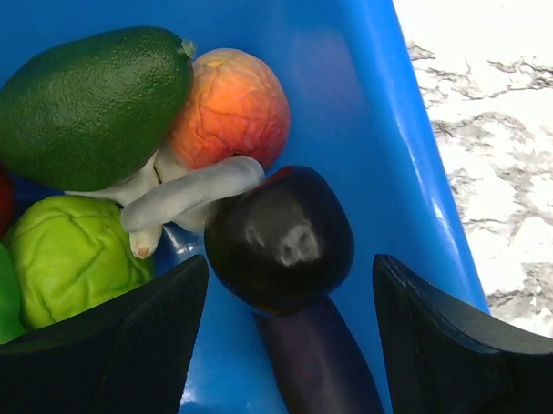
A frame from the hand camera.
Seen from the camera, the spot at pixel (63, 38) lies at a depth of 15.5 cm.
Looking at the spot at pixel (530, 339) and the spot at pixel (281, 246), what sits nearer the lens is the spot at pixel (530, 339).
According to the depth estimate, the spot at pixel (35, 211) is 17.6 cm from the camera.
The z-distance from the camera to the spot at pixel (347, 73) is 13.4 cm.
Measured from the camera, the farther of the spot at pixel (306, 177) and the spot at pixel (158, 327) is the spot at pixel (306, 177).
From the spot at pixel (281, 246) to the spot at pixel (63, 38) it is 11.3 cm.
